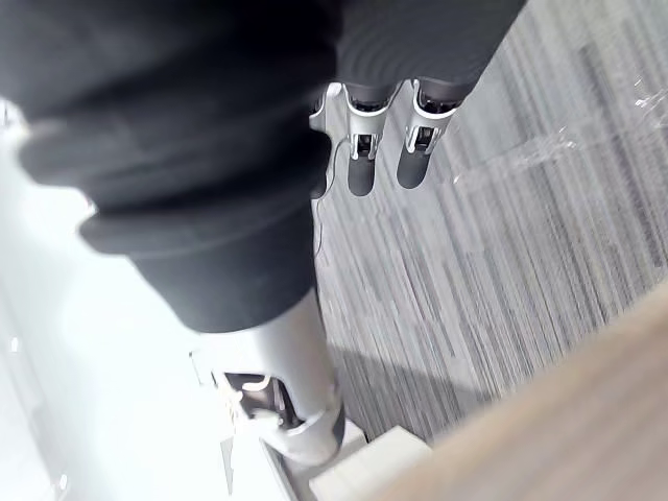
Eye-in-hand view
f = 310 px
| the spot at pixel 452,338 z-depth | 1109 mm |
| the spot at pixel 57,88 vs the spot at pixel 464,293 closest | the spot at pixel 57,88 |
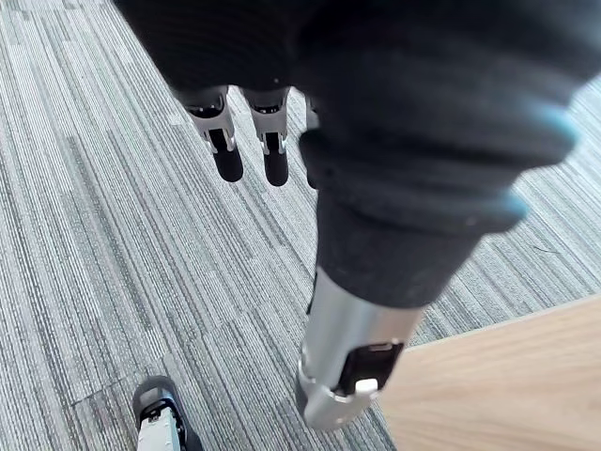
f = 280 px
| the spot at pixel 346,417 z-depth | 69 mm |
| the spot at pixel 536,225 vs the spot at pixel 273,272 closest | the spot at pixel 273,272 |
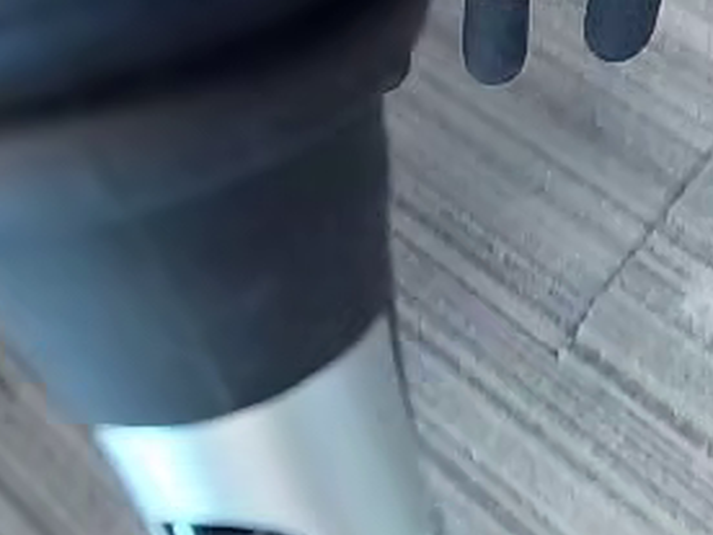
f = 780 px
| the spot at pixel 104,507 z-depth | 726 mm |
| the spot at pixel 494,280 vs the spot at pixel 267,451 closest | the spot at pixel 267,451 |
